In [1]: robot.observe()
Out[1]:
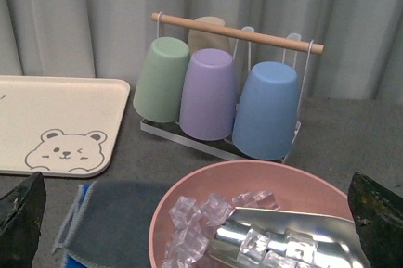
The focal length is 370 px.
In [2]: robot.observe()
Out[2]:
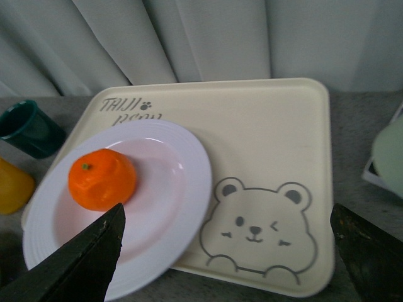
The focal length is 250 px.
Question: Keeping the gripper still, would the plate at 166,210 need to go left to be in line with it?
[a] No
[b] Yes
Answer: [a]

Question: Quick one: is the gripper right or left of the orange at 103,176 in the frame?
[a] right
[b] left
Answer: [a]

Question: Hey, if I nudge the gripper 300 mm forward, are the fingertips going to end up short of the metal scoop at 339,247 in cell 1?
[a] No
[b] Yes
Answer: [a]

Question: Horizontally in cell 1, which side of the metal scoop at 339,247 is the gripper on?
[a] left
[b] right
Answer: [a]

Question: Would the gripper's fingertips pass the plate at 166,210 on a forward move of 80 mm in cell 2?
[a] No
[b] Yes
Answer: [a]

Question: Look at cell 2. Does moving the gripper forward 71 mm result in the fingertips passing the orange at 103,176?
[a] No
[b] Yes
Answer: [a]

